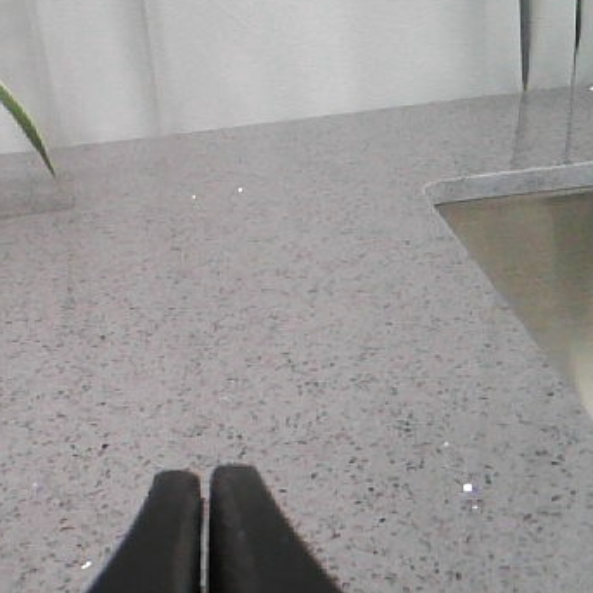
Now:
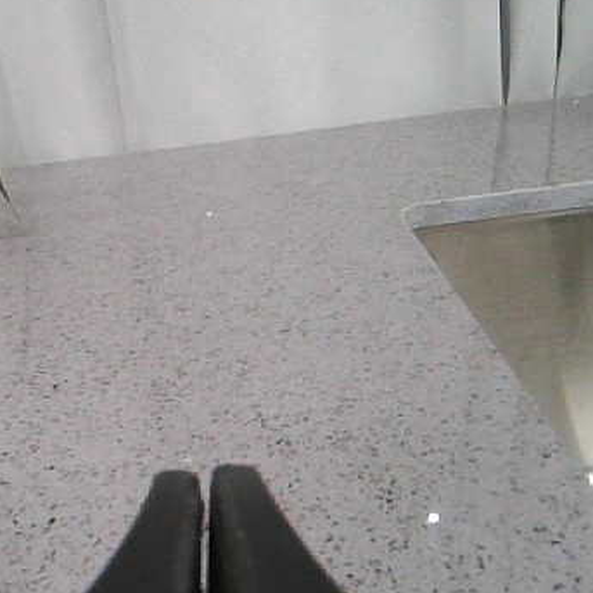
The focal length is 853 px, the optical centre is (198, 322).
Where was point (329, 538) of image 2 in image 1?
[353, 460]
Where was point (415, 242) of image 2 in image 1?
[436, 215]
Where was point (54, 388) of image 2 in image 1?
[101, 338]
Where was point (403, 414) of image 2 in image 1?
[421, 360]
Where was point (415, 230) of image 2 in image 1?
[436, 205]
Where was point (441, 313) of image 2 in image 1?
[458, 276]
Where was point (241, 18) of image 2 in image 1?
[271, 6]
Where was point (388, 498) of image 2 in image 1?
[406, 428]
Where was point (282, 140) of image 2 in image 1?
[309, 124]
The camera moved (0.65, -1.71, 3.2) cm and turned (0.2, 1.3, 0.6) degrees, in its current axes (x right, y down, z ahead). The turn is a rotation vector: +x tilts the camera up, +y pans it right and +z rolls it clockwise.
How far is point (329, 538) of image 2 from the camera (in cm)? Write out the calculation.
In image 1: (353, 460)
Lens distortion: small
Without the rotation = (353, 460) rotated by (-0.2, -1.3, -0.6) degrees = (335, 461)
Disparity in y = 461 - 538 = -77 px
Pixels from centre = 461 - 322 = 139 px
Depth = (focal length * move down - pixels from centre * move ahead) / disparity = (853 * (-1.71) - 139 * 3.2) / (-77) = (-1458.63 - 444.8) / (-77) = -1903.43 / (-77) = 24.7 cm
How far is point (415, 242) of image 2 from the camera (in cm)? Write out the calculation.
In image 1: (436, 215)
Lens distortion: small
Without the rotation = (436, 215) rotated by (-0.2, -1.3, -0.6) degrees = (414, 216)
Disparity in y = 216 - 242 = -26 px
Pixels from centre = 216 - 322 = -106 px
Depth = (focal length * move down - pixels from centre * move ahead) / disparity = (853 * (-1.71) - (-106) * 3.2) / (-26) = (-1458.63 - (-339.2)) / (-26) = -1119.43 / (-26) = 43.1 cm
